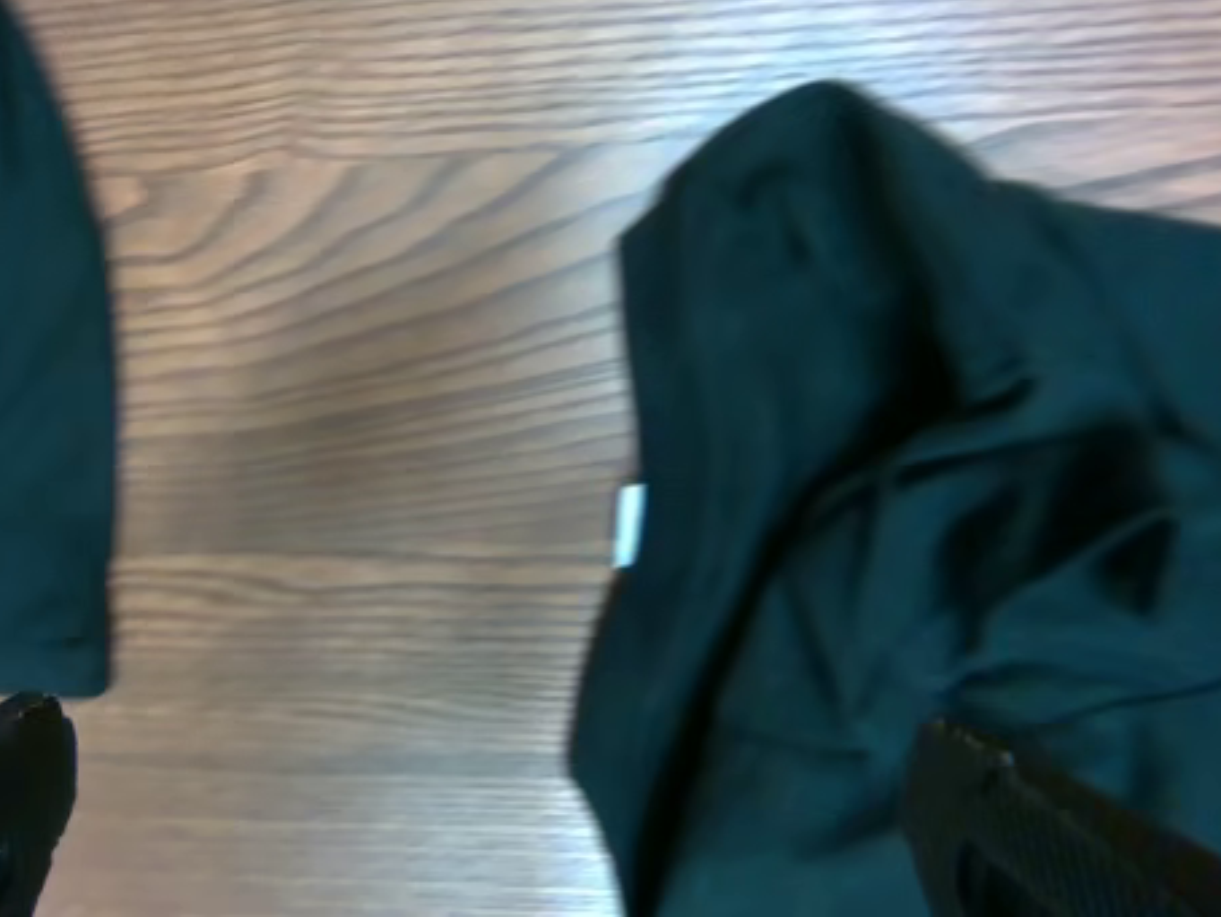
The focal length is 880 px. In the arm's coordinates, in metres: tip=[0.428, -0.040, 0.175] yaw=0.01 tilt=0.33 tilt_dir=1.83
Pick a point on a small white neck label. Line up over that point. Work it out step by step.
Small white neck label: at (627, 520)
Going straight down, the gripper lands at: (542, 461)
Error right in the picture ≈ 0.027 m
Error up in the picture ≈ -0.017 m
Picture right, in the arm's axes = (cos(yaw), sin(yaw)) = (cos(0.01), sin(0.01)) = (1.000, 0.010)
Picture up, in the arm's axes = (-sin(yaw), cos(yaw)) = (-0.010, 1.000)
Move = error right × picture right + error up × picture up = 0.027 × (1.000, 0.010) + (-0.017) × (-0.010, 1.000) = (0.027, -0.017) m
New position = tip + move = (0.428, -0.040) + (0.027, -0.017) = (0.455, -0.057) m
Distance to move = √(0.027² + (-0.017)²) = 0.032 m
Lined up before the move (within 0.02 m)? 0.032 ≥ 0.02, so no
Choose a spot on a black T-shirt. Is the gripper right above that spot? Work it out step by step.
Black T-shirt: at (977, 488)
Going straight down, the gripper lands at: (542, 461)
Error right in the picture ≈ 0.122 m
Error up in the picture ≈ 0.000 m
Picture right, in the arm's axes = (cos(yaw), sin(yaw)) = (cos(0.01), sin(0.01)) = (1.000, 0.010)
Picture up, in the arm's axes = (-sin(yaw), cos(yaw)) = (-0.010, 1.000)
Move = error right × picture right + error up × picture up = 0.122 × (1.000, 0.010) + 0.000 × (-0.010, 1.000) = (0.122, 0.001) m
New position = tip + move = (0.428, -0.040) + (0.122, 0.001) = (0.550, -0.039) m
Distance to move = √(0.122² + 0.001²) = 0.122 m
Lined up (within 0.02 m)? 0.122 ≥ 0.02, so no
